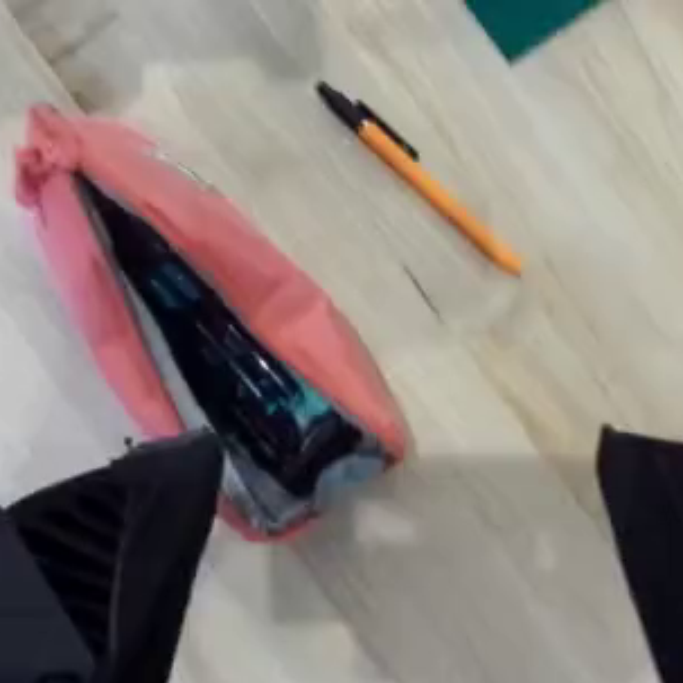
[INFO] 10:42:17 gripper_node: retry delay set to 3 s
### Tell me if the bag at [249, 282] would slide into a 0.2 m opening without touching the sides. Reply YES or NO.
YES

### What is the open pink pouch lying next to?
The pink pouch is lying next to an orange and black pen.

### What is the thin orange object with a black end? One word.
Pen

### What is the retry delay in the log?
The retry delay is 3 s.

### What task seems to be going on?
Putting a pen into a pouch

